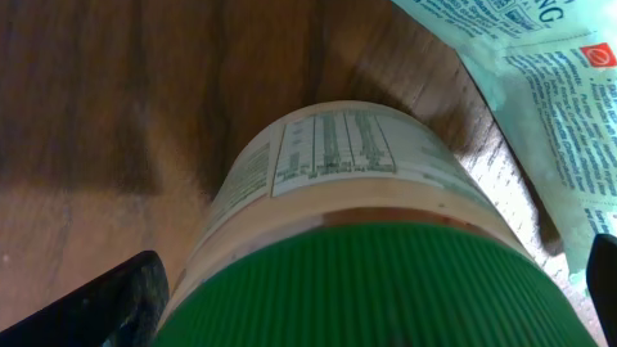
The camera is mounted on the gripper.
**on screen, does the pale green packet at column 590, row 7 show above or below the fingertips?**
above

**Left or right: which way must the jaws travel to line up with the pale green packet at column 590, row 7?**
right

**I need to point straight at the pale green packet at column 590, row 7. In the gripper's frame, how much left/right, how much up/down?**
right: 4.0 cm, up: 6.0 cm

